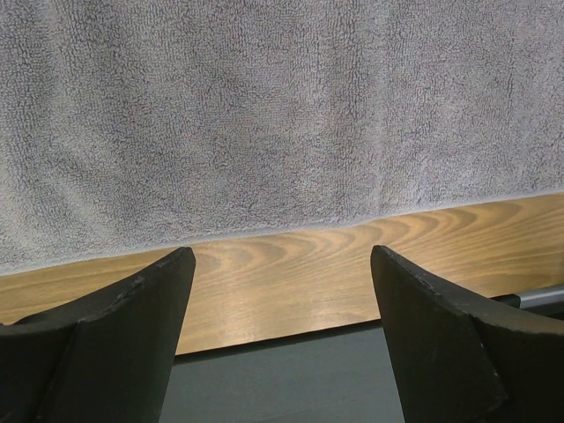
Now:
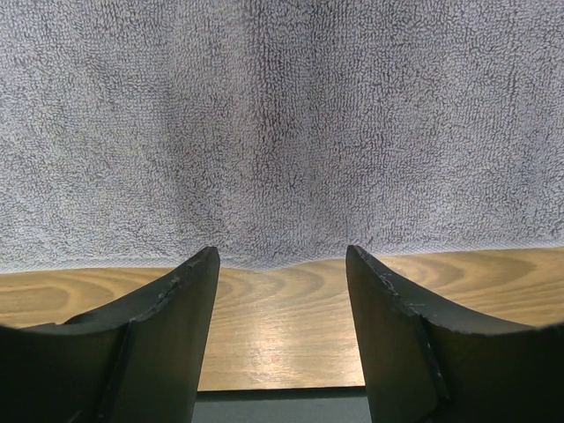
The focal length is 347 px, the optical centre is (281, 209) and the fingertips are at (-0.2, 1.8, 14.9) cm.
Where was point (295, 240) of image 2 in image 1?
[368, 203]
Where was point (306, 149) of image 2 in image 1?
[379, 135]
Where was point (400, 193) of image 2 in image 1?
[439, 164]
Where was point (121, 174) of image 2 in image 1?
[240, 162]
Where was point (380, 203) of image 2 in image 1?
[426, 172]
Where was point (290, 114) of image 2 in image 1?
[371, 110]
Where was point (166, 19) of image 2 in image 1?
[284, 44]
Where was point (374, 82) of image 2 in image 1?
[426, 86]
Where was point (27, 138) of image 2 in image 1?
[168, 138]
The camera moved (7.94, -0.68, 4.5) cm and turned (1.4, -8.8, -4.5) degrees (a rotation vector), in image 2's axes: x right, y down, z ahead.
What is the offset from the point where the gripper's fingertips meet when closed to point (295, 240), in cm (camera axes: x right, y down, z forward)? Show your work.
Same point in image 1: (368, 203)
Lens distortion: small
Without the rotation = (368, 203) rotated by (-1.4, 8.8, 4.5) degrees = (427, 221)
Parallax in x = 427 - 295 = 132 px
Pixels from centre = 427 - 281 = 146 px
Depth = (focal length * move right - pixels from centre * move ahead) / parallax = (347 * 7.94 - 146 * 4.5) / 132 = (2755.18 - 657) / 132 = 2098.18 / 132 = 15.9 cm
Right of the camera = (x - centre x) * depth / focal length = (295 - 281) * 15.9 / 347 = 0.6 cm
Down from the camera = (y - centre y) * depth / focal length = (240 - 209) * 15.9 / 347 = 1.4 cm
Offset = (right, down, depth) - fingertips = (0.6, 1.4, 15.9) - (-0.2, 1.8, 14.9) = (0.8, -0.4, 1.0) cm
Between the fingers? maybe
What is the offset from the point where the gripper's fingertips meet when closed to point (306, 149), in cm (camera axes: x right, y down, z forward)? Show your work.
Same point in image 1: (379, 135)
Lens distortion: small
Without the rotation = (379, 135) rotated by (-1.4, 8.8, 4.5) degrees = (445, 150)
Parallax in x = 445 - 306 = 139 px
Pixels from centre = 445 - 281 = 164 px
Depth = (focal length * move right - pixels from centre * move ahead) / parallax = (347 * 7.94 - 164 * 4.5) / 139 = (2755.18 - 738) / 139 = 2017.18 / 139 = 14.5 cm
Right of the camera = (x - centre x) * depth / focal length = (306 - 281) * 14.5 / 347 = 1.0 cm
Down from the camera = (y - centre y) * depth / focal length = (149 - 209) * 14.5 / 347 = -2.5 cm
Offset = (right, down, depth) - fingertips = (1.0, -2.5, 14.5) - (-0.2, 1.8, 14.9) = (1.2, -4.3, -0.4) cm
Between the fingers? no
